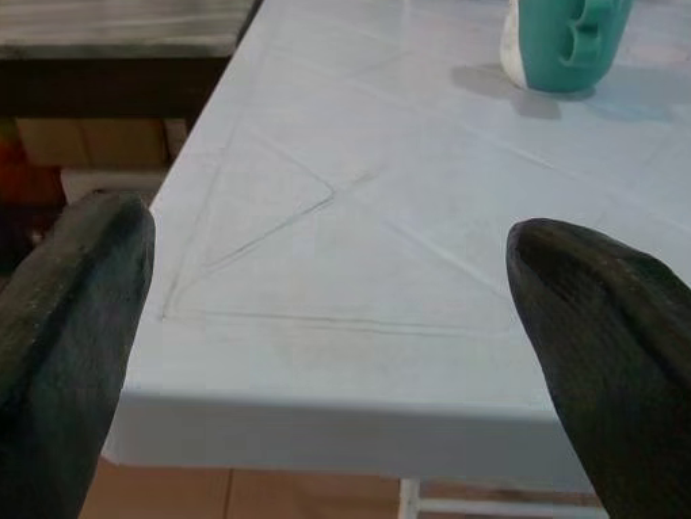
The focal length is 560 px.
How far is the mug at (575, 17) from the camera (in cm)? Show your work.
True size ≈ 7.5 cm
Endpoints: (509, 6), (625, 26)
Size in the image = √((625 − 509)² + (26 − 6)²) = 118 px
Depth = focal length × true size / size in the image = 560 × 7.5 / 118 = 35.6 cm
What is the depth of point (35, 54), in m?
0.564
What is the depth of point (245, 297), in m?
0.217
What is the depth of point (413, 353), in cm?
19.4
